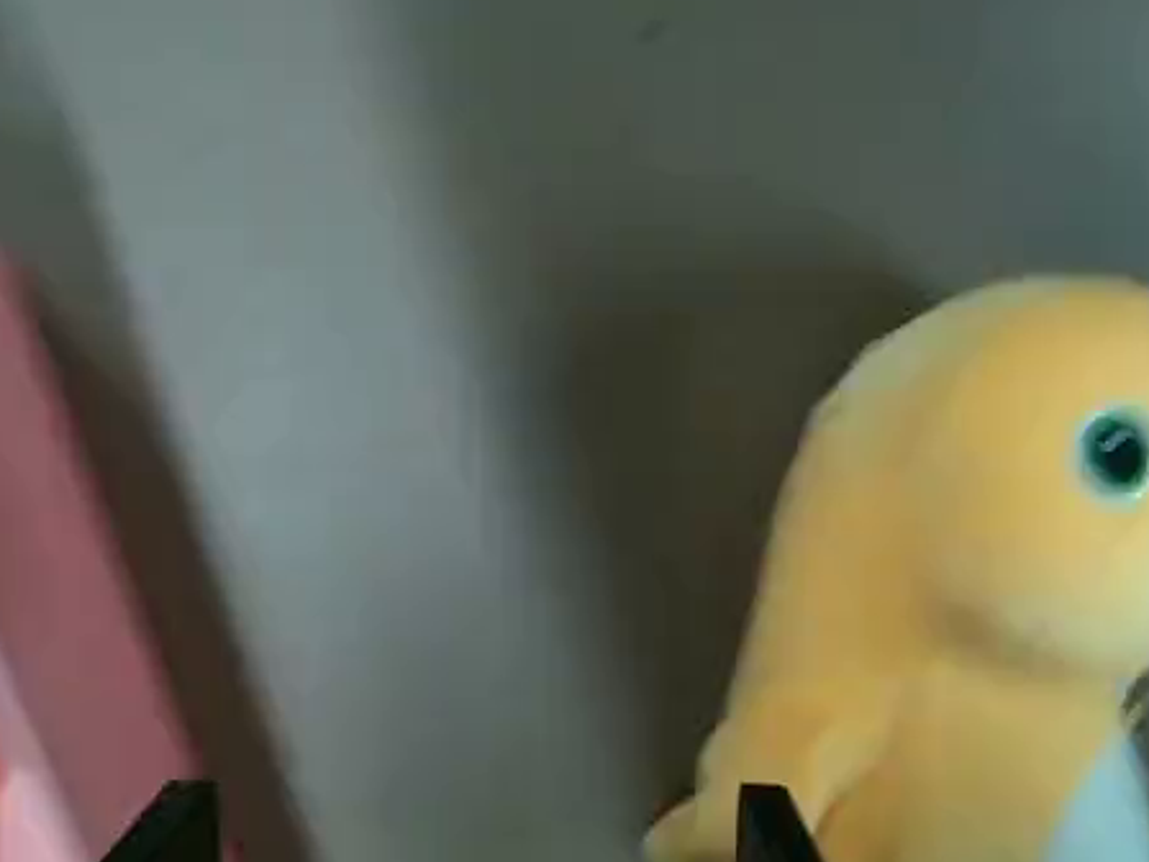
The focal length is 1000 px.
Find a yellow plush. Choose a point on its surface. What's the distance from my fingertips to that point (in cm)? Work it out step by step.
Where the fingertips would meet: pixel (482, 809), depth ≈ 15.6 cm
Yellow plush: pixel (1006, 534), depth ≈ 23.9 cm
Forward = object depth - fingertip depth = 23.9 - 15.6 = 8.3 cm
Right of the fingertips ≈ 12.2 cm
Down from the fingertips ≈ -3.9 cm
Total distance = sqrt(forward^2 + right^2 + down^2) = sqrt(8.3^2 + 12.2^2 + (-3.9)^2) = 15.3 cm
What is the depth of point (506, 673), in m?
0.374
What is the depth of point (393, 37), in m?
0.297
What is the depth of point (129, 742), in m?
0.326
